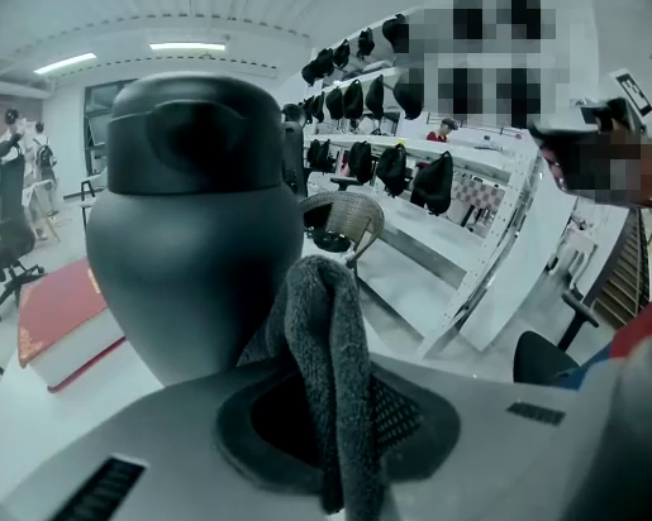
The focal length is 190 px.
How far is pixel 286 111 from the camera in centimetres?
100.8

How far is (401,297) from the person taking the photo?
1126 millimetres

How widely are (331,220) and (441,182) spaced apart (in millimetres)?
659

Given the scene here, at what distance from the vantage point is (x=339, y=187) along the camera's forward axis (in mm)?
1198

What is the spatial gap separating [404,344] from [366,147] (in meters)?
1.179

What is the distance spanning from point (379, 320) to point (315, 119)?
170.9 centimetres

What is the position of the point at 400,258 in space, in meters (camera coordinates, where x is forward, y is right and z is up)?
(1.570, 0.642, 0.016)

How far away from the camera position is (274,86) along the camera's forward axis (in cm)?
338.2

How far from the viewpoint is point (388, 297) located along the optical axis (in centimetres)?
111.4

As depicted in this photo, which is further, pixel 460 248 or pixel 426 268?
pixel 426 268

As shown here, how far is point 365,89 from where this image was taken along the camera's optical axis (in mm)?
1032

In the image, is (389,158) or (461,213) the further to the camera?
(461,213)

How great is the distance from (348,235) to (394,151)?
0.519 m

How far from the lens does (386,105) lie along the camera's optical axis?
132.1cm

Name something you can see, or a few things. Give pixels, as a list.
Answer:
- kettle (191, 226)
- dark grey cloth (328, 368)

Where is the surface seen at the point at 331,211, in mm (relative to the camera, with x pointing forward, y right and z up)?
(1166, 32, 306)

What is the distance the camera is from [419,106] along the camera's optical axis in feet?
2.318
